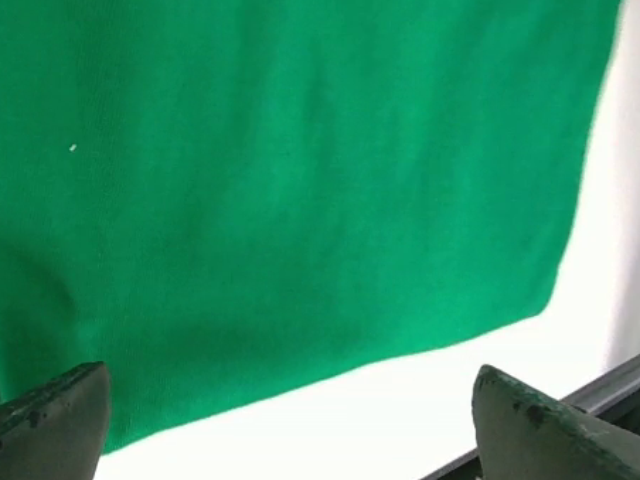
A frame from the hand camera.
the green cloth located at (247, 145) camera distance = 6.9 inches
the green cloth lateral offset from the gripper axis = 0.3 inches left
